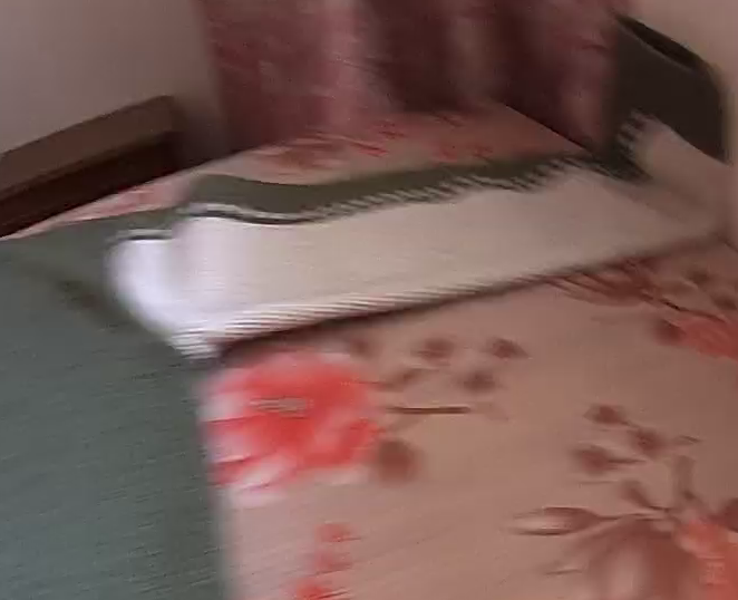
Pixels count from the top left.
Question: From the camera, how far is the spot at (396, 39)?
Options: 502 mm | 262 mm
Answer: 502 mm

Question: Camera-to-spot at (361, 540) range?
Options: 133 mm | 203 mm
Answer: 203 mm

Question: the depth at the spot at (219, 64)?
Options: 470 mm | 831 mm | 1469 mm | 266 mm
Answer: 1469 mm

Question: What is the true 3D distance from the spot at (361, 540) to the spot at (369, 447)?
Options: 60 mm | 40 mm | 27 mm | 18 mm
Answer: 40 mm

